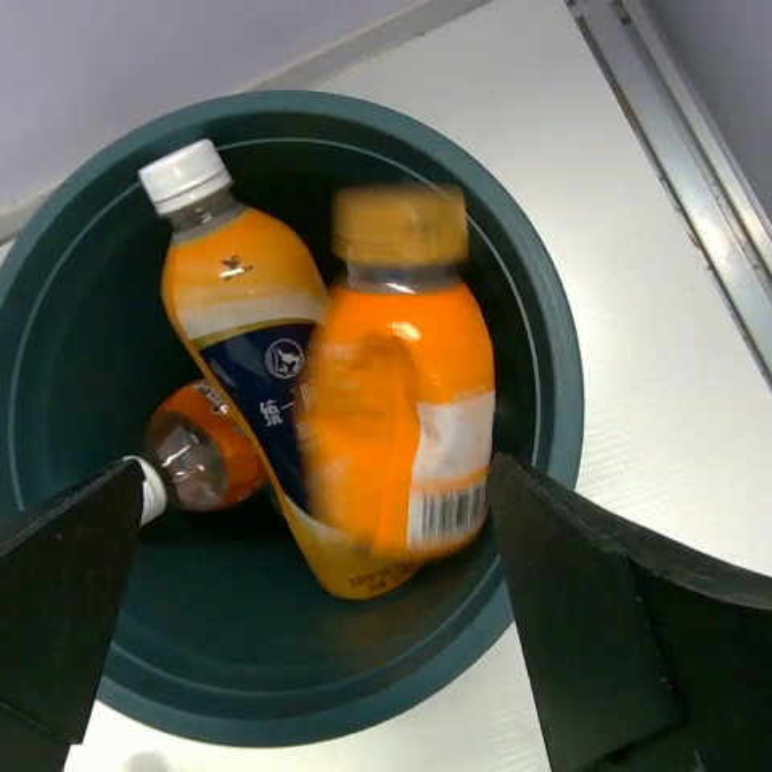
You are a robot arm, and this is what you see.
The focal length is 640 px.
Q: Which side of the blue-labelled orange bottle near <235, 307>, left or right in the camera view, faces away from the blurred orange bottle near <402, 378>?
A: left
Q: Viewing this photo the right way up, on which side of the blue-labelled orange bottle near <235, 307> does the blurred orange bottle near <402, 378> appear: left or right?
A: right
